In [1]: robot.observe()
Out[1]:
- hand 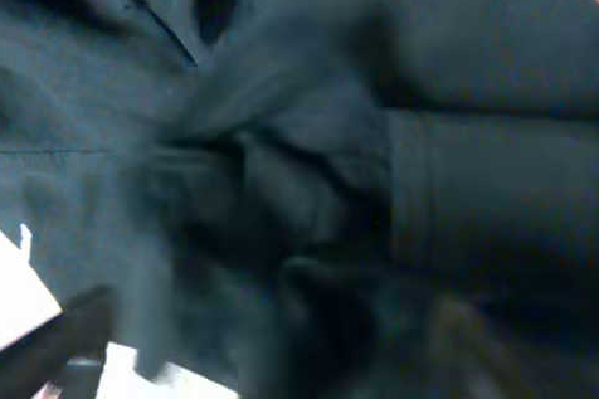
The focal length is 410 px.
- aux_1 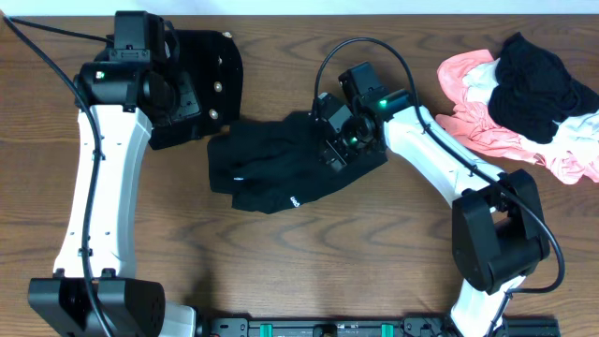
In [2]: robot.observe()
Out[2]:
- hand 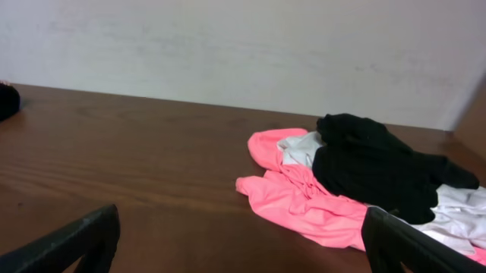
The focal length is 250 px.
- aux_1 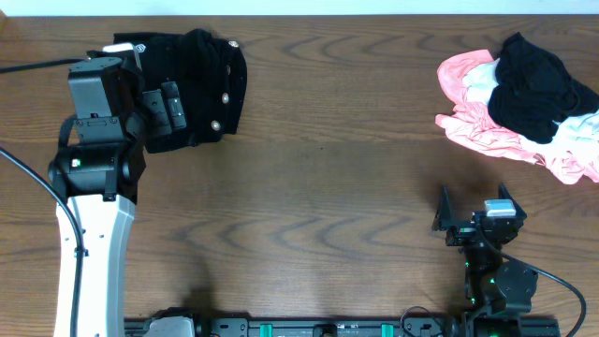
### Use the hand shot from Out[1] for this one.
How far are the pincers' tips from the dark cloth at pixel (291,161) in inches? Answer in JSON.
{"result_in": 3}

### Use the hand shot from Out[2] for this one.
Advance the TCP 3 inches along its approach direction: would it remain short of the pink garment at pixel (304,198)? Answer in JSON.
{"result": true}

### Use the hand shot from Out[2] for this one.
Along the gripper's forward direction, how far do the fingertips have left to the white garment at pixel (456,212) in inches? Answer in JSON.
{"result_in": 6}

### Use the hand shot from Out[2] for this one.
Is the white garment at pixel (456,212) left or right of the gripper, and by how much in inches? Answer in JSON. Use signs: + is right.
{"right_in": 10}

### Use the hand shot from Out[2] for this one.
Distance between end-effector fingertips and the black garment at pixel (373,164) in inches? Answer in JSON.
{"result_in": 11}

